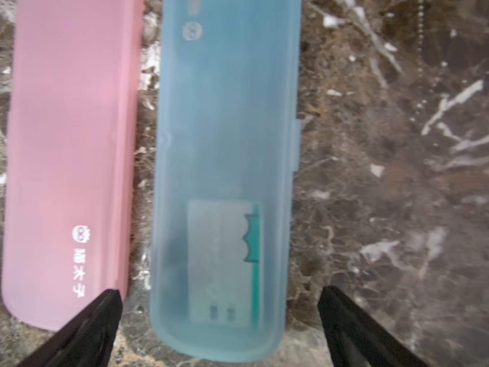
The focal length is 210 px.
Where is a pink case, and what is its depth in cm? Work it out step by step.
Location: (70, 143)
Endpoints: (8, 160), (132, 167)
Apparent size = sqrt((132 - 8)^2 + (167 - 160)^2) = 124 px
Real size ≈ 7.7 cm
Depth = focal length * real size / apparent size = 210 * 7.7 / 124 = 13.0 cm
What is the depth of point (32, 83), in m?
0.125
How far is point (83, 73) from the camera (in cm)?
12.1
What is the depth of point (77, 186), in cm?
11.9
